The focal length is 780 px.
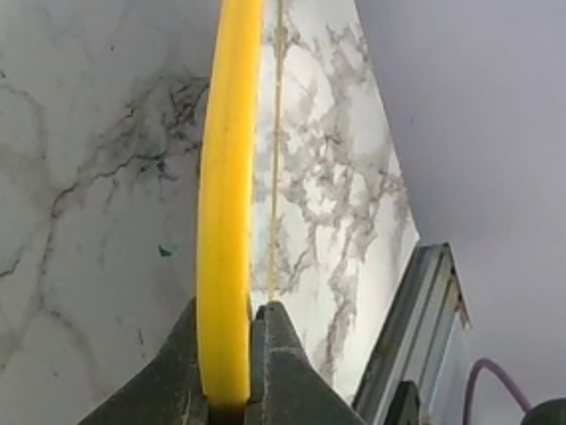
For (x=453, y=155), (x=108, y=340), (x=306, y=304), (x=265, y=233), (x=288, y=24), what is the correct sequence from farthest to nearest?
(x=453, y=155)
(x=288, y=24)
(x=306, y=304)
(x=265, y=233)
(x=108, y=340)

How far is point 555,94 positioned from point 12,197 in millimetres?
528

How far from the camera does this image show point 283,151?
44.1 cm

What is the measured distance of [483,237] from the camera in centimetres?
72.1

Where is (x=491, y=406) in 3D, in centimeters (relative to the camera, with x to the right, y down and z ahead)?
(21.0, 19.5, 78.3)

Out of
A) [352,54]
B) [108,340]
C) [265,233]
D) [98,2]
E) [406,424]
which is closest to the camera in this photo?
[108,340]

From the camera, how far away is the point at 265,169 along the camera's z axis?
1.322 feet

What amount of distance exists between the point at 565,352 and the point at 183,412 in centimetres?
73.0

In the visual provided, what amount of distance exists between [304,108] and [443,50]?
234mm

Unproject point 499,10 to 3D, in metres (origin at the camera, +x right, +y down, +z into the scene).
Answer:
(0.176, -0.164, 0.634)

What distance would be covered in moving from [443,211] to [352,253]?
236 millimetres

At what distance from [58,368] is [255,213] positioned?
0.16m

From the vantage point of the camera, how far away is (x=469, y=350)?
0.77 metres

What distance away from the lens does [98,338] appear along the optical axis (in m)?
0.25

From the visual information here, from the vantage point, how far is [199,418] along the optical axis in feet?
0.29

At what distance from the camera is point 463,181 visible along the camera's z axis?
702 mm

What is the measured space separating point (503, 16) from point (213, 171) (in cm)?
59.7

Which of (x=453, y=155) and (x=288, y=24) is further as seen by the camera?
(x=453, y=155)

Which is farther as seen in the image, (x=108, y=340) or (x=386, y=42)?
(x=386, y=42)

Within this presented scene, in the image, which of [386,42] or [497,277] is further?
[497,277]

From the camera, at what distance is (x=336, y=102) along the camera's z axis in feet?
1.75

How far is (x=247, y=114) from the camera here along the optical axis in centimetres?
9.6

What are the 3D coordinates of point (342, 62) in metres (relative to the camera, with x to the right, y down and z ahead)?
(0.043, -0.107, 0.558)
